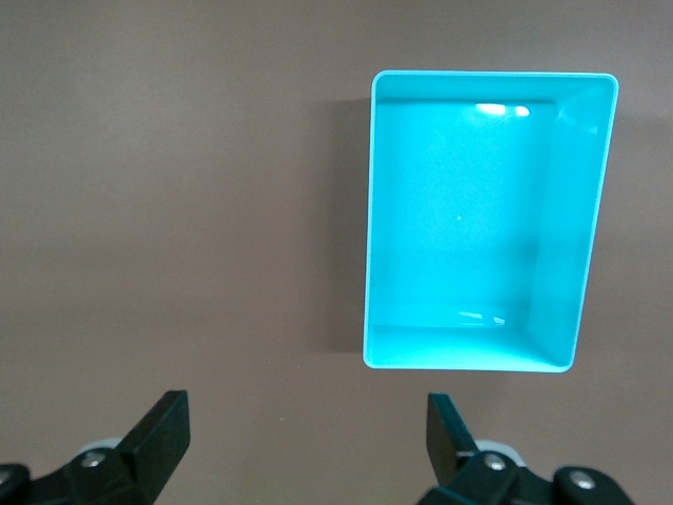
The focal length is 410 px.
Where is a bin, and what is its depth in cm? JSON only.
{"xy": [483, 221], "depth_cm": 52.7}
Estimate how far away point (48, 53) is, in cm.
49.5
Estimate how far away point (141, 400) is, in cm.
60.2
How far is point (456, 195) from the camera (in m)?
0.520
